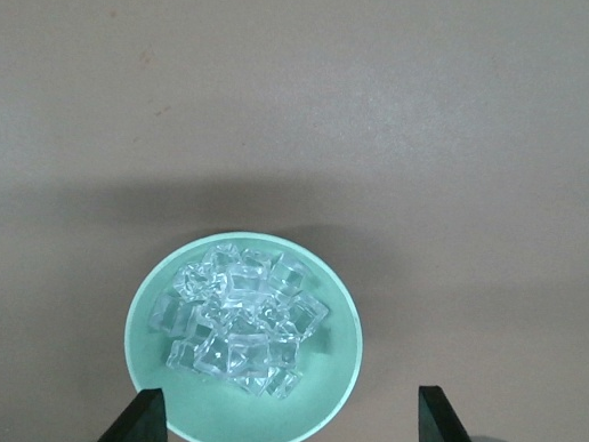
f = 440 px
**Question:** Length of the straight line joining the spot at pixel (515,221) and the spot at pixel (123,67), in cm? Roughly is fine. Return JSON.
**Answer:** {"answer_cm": 27}

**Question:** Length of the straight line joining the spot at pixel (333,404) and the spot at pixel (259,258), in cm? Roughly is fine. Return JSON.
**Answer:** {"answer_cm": 10}

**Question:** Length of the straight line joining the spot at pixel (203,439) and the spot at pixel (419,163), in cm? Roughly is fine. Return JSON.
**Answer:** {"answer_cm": 22}

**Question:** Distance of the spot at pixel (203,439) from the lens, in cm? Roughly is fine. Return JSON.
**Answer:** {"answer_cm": 26}

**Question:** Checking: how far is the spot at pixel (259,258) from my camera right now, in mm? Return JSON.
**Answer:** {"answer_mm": 259}

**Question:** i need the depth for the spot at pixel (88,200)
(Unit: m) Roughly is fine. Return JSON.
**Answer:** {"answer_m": 0.29}

